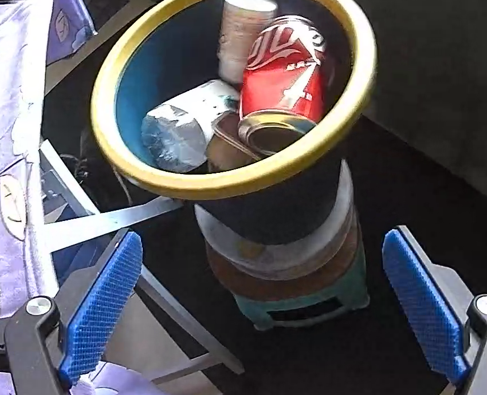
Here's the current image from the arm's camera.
- depth reading for the plastic bottle at <186, 121>: 29.1 cm.
- depth reading for the red can at <288, 72>: 25.5 cm.
- depth reading for the white bottle at <241, 33>: 29.4 cm.
- depth reading for the bin at <205, 186>: 21.2 cm.
- depth reading for point <271, 8>: 28.3 cm.
- depth reading for point <416, 126>: 72.8 cm.
